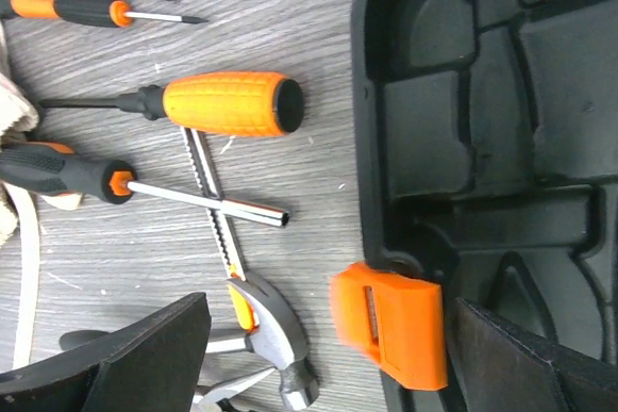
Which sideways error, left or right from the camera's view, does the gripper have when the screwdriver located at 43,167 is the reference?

right

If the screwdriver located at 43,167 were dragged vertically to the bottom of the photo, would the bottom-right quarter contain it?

no

